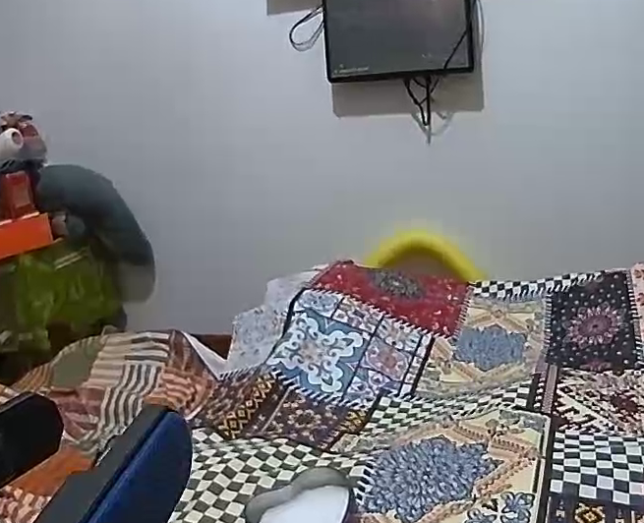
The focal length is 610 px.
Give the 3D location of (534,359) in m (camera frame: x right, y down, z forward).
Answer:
(0.294, 0.139, 0.807)

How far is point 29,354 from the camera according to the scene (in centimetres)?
173.0

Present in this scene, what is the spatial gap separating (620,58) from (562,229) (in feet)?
1.634

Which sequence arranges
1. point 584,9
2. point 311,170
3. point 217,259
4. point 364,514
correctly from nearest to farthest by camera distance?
point 364,514 < point 584,9 < point 311,170 < point 217,259

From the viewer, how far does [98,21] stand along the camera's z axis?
6.051 feet

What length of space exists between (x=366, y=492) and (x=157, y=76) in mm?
1611

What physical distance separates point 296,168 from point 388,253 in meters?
0.366

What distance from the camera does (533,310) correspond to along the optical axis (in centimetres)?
96.8

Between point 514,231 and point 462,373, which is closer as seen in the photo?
point 462,373

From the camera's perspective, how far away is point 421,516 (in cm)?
48.7

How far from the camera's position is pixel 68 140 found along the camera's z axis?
1.998 metres

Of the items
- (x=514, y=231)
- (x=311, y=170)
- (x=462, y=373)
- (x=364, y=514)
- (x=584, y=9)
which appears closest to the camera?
(x=364, y=514)

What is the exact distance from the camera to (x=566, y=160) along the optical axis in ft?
4.959

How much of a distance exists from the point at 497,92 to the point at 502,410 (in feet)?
3.688

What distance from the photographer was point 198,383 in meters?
1.251

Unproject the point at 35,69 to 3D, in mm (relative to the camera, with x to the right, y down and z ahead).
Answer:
(-1074, -675, 1973)

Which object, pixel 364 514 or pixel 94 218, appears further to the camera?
pixel 94 218

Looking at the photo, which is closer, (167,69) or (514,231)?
(514,231)

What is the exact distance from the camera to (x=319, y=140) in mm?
1719

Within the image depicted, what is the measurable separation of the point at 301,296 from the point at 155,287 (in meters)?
1.236

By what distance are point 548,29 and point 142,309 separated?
1.595 metres

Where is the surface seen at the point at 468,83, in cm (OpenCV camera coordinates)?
(38.1, -47.8, 153.9)

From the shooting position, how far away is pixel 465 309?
3.284 feet
